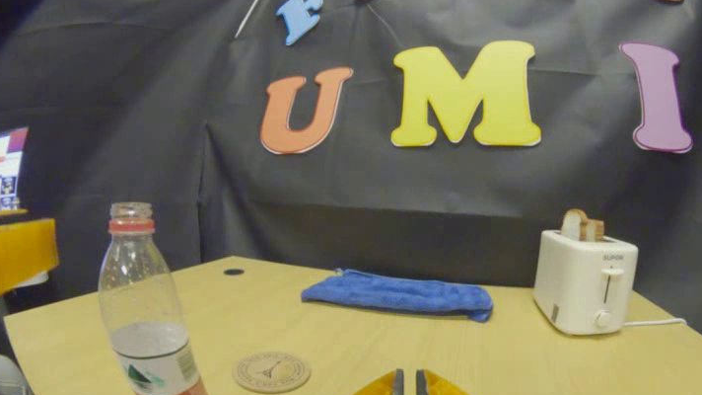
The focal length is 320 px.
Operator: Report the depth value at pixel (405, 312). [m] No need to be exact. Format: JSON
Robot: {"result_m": 0.50}
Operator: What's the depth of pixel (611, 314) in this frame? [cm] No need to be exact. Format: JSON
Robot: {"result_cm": 31}
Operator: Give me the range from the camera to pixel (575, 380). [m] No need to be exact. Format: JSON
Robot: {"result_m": 0.22}
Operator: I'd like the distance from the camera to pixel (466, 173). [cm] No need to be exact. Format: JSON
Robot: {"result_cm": 67}
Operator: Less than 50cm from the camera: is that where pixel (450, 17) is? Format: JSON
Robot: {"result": false}
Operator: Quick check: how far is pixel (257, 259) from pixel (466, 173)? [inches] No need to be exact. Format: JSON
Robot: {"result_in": 28}
